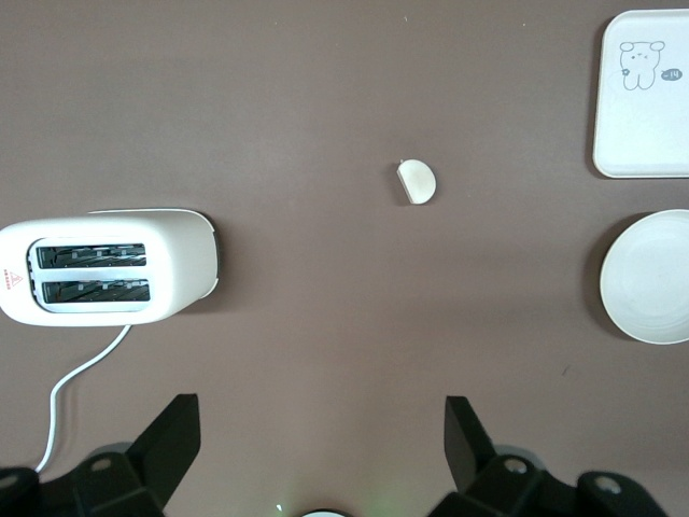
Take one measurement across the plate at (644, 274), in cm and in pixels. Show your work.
True span ≈ 18.6 cm
Edges: (644, 218), (644, 340)
Apparent span = 340 − 218 = 122 px
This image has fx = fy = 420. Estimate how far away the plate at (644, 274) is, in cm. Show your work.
Distance = focal length × true span / apparent span = 420 × 18.6 / 122 = 64.0 cm
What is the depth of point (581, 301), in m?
0.637
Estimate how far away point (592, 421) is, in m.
0.667
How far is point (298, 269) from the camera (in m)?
0.639
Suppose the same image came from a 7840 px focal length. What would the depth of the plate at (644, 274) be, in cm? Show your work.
Distance = focal length × true span / apparent span = 7840 × 18.6 / 122 = 1195.3 cm
